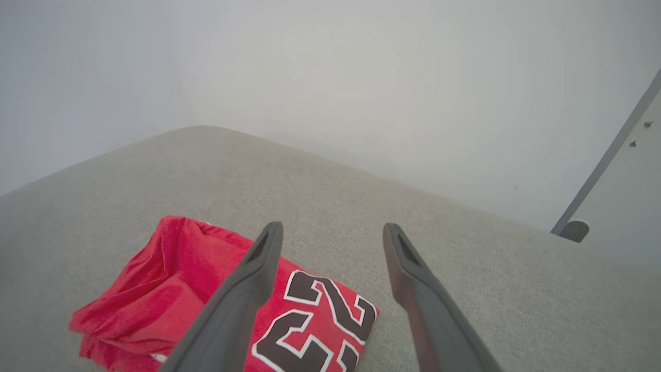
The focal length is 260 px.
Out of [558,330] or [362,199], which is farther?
[362,199]

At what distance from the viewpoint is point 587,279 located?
26.8cm

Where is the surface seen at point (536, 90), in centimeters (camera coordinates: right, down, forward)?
(35.4, -16.7, 42.5)

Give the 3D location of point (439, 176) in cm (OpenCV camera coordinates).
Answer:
(25.2, -2.4, 58.8)

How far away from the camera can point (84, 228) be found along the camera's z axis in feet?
1.007

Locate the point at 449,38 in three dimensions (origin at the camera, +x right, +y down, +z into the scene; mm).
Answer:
(214, -269, 452)

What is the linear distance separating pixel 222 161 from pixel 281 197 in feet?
0.524

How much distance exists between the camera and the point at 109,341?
0.551ft

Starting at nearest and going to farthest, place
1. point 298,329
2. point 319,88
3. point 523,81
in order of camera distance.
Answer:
point 298,329 < point 523,81 < point 319,88

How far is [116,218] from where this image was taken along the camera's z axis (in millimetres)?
318

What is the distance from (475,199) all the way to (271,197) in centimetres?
46.6

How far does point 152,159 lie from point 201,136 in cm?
12.4

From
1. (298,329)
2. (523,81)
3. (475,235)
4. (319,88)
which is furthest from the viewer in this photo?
(319,88)

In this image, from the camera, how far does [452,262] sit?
268mm

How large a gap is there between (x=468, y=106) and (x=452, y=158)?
0.114 metres

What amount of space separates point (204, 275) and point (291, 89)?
537mm

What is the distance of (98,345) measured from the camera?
0.601 feet

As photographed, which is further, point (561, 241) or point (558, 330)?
point (561, 241)

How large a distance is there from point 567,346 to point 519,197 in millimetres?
393

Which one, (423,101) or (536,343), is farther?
(423,101)

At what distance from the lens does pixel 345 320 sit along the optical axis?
0.611 feet

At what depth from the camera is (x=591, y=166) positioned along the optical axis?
1.426 ft

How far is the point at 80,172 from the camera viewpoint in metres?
0.419
